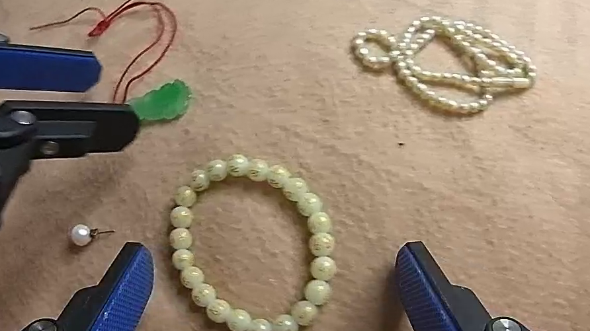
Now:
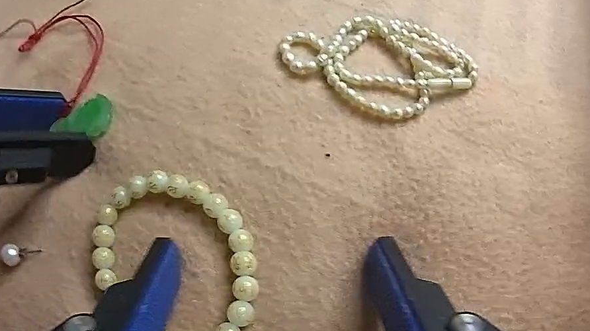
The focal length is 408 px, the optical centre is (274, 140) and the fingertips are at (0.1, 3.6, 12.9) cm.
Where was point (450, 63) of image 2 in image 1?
[510, 63]
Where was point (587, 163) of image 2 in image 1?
out of view
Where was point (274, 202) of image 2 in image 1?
[350, 187]
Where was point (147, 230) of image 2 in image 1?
[227, 212]
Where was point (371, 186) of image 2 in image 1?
[441, 173]
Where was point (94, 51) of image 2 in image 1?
[166, 38]
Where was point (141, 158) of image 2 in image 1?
[220, 143]
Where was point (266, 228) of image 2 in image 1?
[342, 211]
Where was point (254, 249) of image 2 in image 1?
[332, 231]
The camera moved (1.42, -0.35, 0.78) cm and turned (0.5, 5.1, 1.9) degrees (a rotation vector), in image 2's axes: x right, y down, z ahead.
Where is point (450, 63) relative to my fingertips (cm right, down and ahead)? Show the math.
Match in image 1: (510, 63)
Lens distortion: too large to triangulate
Depth ~ 14.7 cm
Right of the camera ~ 6.9 cm
Down from the camera ~ -3.0 cm
From the fingertips = (right, down, depth) - fingertips = (6.9, -3.0, 14.7) - (0.1, 3.6, 12.9) = (6.8, -6.6, 1.8) cm
If I closed now, would that point be between the fingertips? no
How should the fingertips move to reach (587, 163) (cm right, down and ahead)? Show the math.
Match in image 1: out of view, so can't triangulate
Depth ~ 12.0 cm
Right of the camera ~ 11.8 cm
Down from the camera ~ 0.9 cm
From the fingertips = (right, down, depth) - fingertips = (11.8, 0.9, 12.0) - (0.1, 3.6, 12.9) = (11.7, -2.7, -0.9) cm
If I closed now, would that point be between the fingertips? no
